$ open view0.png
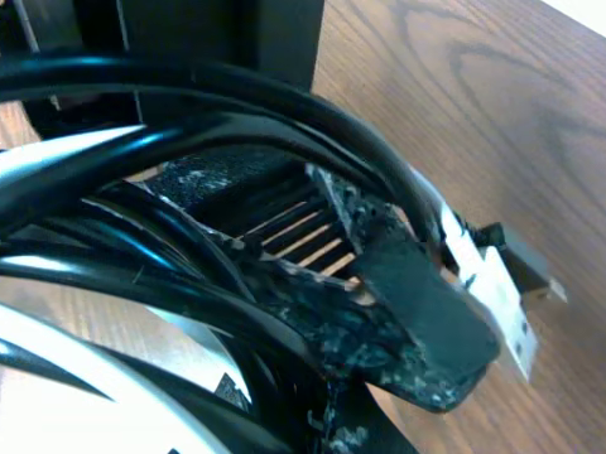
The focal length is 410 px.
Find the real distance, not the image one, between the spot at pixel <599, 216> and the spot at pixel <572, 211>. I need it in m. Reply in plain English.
Looks like 0.017 meters.
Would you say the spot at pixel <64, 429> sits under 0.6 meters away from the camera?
yes
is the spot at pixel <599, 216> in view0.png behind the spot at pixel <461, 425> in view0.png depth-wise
yes
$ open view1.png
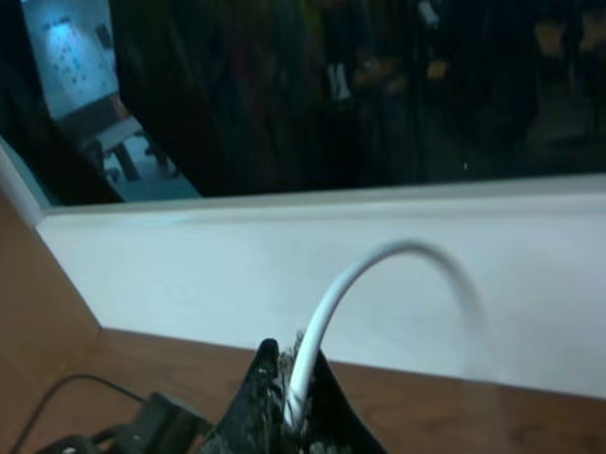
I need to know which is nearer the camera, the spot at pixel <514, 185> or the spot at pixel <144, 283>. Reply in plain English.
Going with the spot at pixel <514, 185>.
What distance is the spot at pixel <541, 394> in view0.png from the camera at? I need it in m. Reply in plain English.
0.263 meters.
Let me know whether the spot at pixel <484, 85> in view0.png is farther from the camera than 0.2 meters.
yes
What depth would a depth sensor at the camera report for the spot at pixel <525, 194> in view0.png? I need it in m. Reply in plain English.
0.322 meters from the camera.
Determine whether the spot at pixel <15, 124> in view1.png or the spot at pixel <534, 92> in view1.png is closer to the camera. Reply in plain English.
It looks like the spot at pixel <534, 92> in view1.png is nearer.
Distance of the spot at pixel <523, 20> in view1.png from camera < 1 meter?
yes
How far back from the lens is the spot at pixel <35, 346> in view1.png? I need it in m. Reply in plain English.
It's 1.008 meters away.
